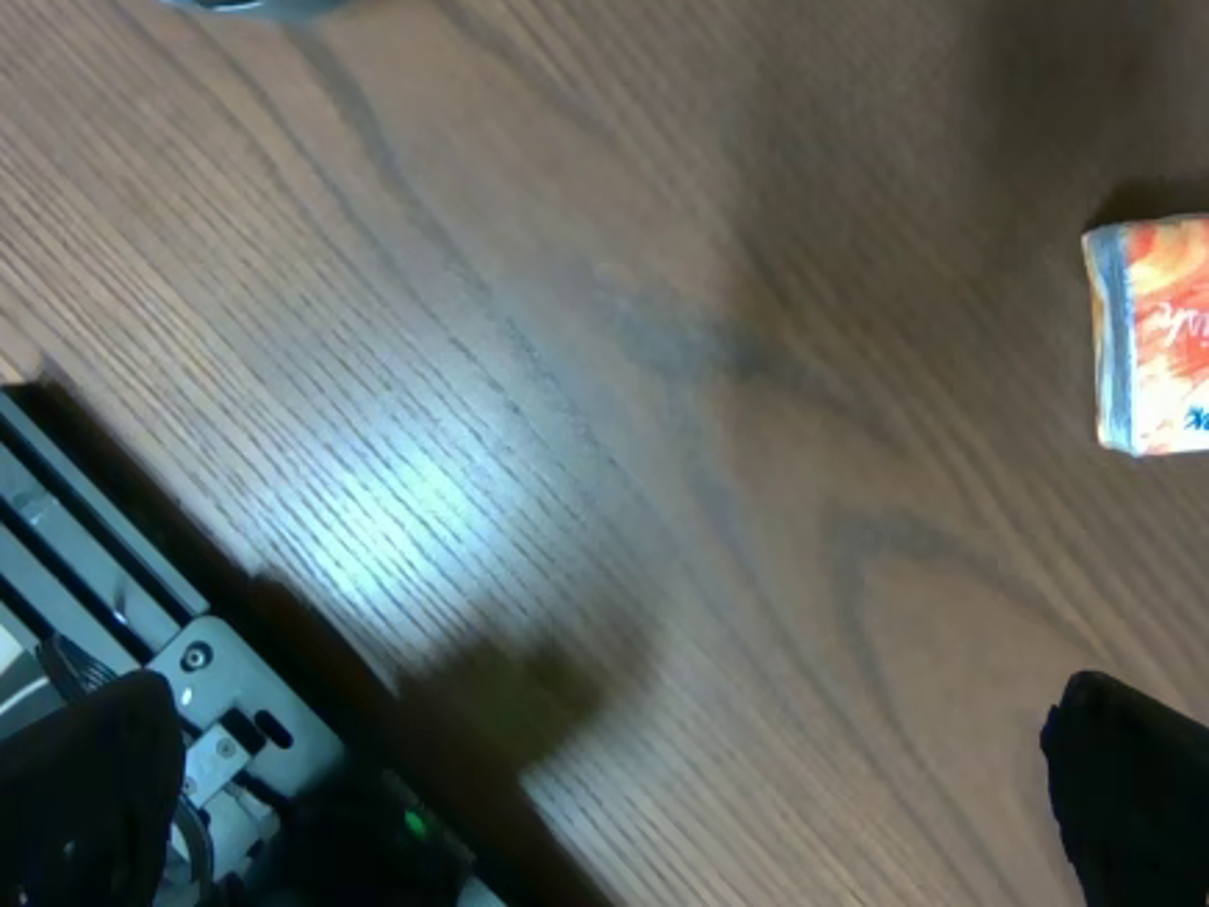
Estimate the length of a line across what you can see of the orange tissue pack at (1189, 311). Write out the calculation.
Physical size ≈ 7.0 cm
Endpoints: (1181, 221), (1201, 448)
Size in pixels = √((1201 − 1181)² + (448 − 221)²) = 228 px
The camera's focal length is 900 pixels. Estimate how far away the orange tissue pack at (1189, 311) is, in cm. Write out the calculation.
Depth = focal length × physical size / size in pixels = 900 × 7.0 / 228 = 27.6 cm
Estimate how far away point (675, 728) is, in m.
0.320
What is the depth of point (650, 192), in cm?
30.8
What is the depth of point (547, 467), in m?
0.316
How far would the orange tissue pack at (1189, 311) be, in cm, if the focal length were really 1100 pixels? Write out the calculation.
Depth = focal length × physical size / size in pixels = 1100 × 7.0 / 228 = 33.8 cm
